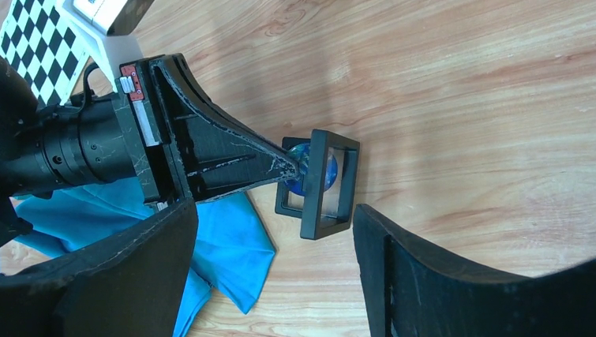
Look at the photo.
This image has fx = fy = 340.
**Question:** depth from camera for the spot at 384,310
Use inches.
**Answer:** About 3.9 in.

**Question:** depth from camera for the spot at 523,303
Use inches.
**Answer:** About 1.8 in.

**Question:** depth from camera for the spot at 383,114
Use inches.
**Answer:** About 10.7 in.

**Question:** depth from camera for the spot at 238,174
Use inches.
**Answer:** About 9.5 in.

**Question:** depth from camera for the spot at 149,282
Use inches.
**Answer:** About 3.9 in.

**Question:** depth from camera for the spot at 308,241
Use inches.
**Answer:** About 11.8 in.

